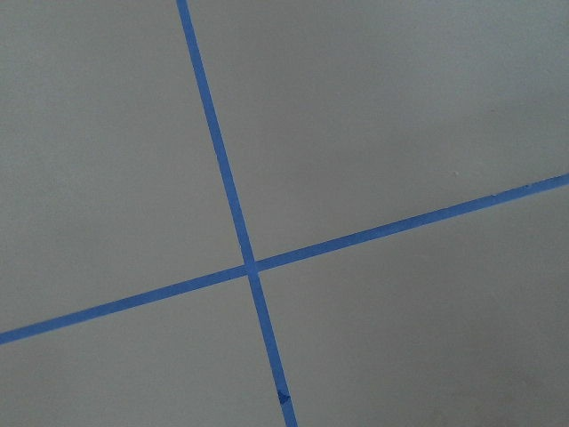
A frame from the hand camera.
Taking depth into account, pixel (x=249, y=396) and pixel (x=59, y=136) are 30.9 cm apart.
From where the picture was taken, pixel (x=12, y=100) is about 41.4 cm away.
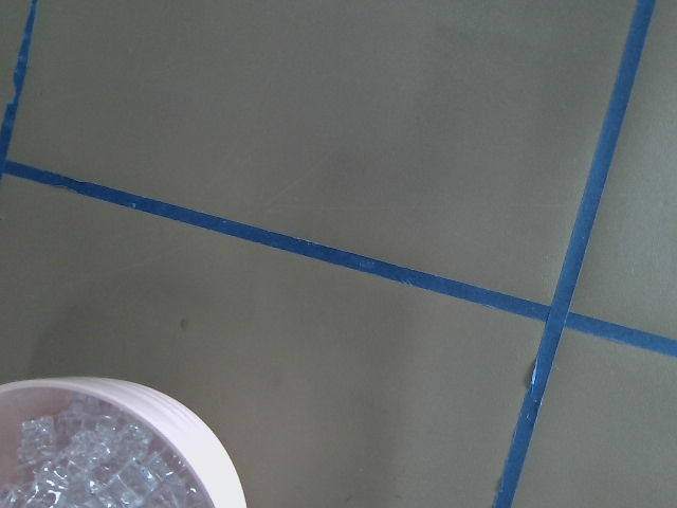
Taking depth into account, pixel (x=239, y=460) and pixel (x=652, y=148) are 32.7 cm apart.
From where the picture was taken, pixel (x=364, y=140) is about 31.6 cm away.
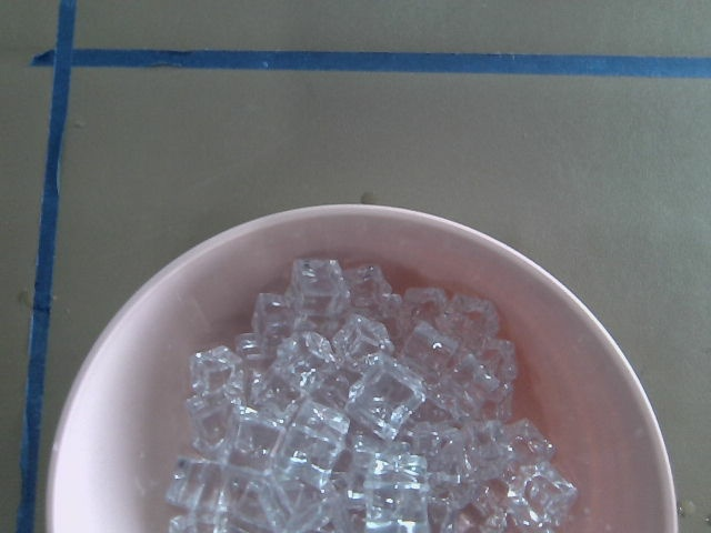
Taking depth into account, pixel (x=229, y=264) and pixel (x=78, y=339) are 14.3 cm apart.
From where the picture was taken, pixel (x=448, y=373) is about 21.3 cm away.
